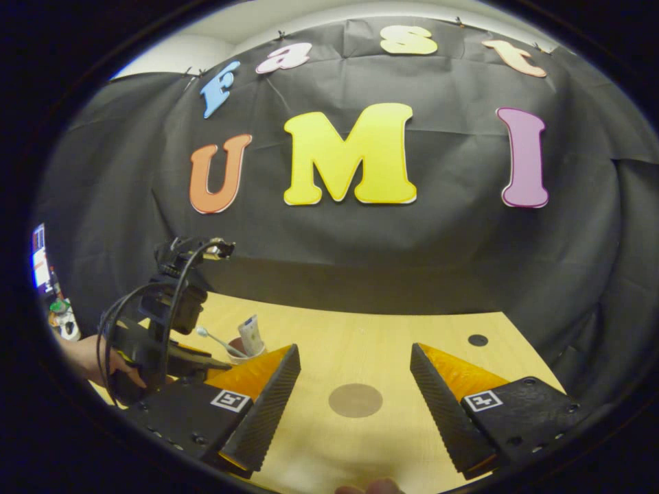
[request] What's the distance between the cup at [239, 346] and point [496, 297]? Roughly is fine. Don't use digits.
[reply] Sixty-three centimetres.
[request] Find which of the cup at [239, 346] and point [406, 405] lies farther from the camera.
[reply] The cup at [239, 346].
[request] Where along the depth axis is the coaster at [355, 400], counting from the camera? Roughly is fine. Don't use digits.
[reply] Twenty-eight centimetres.
